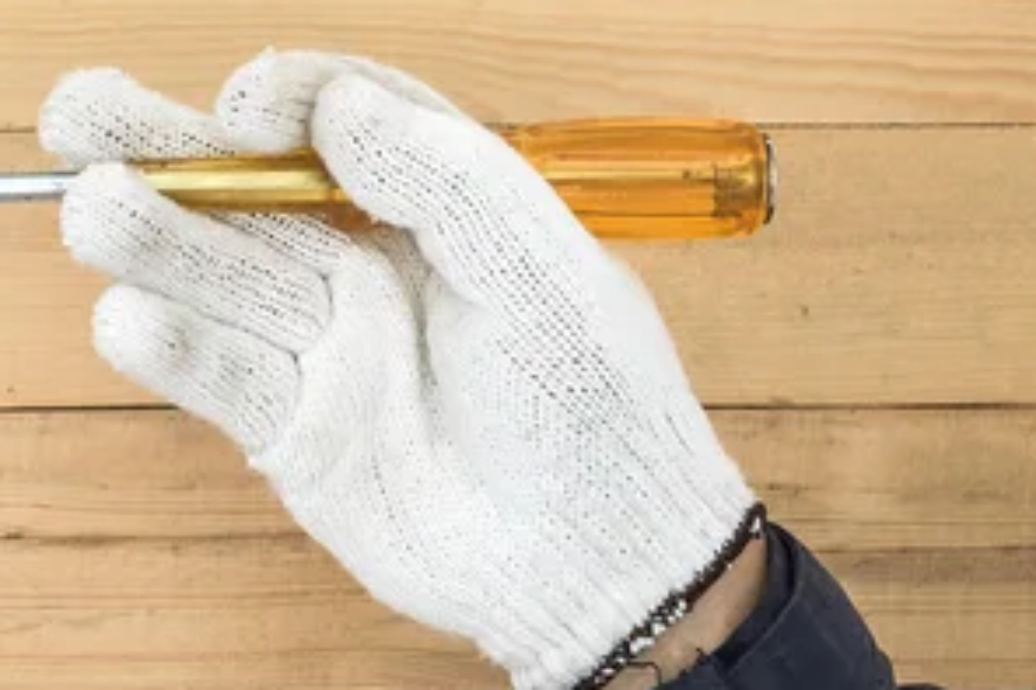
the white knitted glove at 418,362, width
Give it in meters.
About 0.10m
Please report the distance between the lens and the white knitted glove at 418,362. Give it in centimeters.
About 74cm
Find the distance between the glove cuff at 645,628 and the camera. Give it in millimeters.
About 723mm
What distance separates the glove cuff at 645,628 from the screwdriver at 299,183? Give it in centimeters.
About 13cm
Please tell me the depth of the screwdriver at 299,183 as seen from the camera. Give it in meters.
About 0.73m
